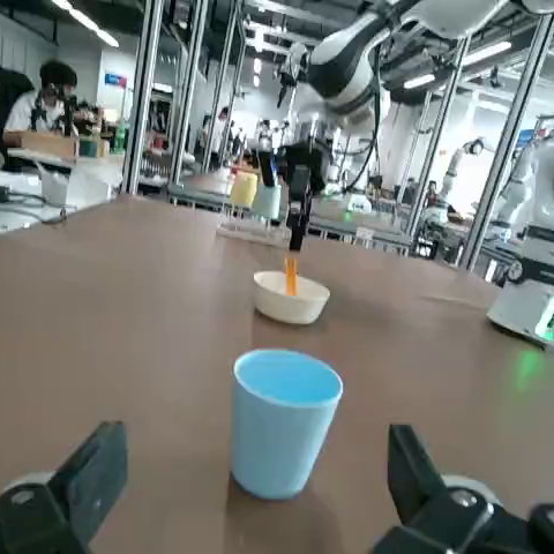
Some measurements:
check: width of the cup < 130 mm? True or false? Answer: true
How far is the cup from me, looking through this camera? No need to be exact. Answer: Along the camera's viewing axis, the cup is 285 mm out.
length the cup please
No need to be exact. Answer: Lengthwise, the cup comes in at around 105 mm.
